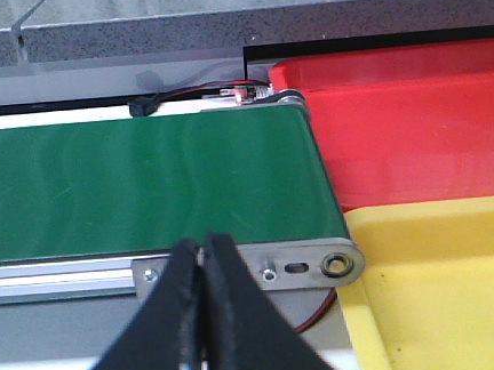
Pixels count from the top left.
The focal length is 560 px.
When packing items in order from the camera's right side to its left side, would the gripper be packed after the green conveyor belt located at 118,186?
no
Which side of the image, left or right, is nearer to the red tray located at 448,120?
right
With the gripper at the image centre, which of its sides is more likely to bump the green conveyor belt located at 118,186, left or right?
left
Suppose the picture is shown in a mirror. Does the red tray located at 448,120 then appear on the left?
yes
